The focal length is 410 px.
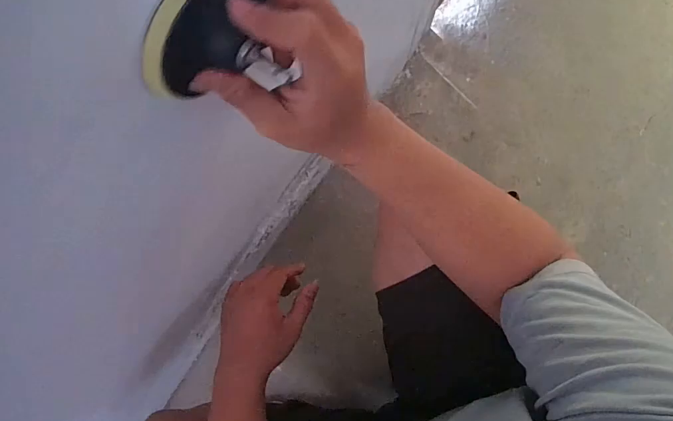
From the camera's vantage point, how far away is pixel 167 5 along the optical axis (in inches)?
6.44

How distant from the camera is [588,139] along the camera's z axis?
0.78m

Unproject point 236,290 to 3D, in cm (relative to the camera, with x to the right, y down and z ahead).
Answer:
(-11.0, 8.8, 43.4)

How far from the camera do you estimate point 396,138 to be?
0.950ft

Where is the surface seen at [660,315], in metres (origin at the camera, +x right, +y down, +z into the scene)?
(0.759, 0.287, 0.741)

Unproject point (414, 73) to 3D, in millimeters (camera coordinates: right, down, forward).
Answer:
(160, -289, 822)

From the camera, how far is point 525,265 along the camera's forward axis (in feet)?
1.03

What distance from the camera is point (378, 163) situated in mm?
292

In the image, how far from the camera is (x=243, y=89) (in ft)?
0.72

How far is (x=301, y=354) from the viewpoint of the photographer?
0.76 meters

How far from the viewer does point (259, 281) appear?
0.43 m

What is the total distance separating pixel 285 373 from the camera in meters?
0.76
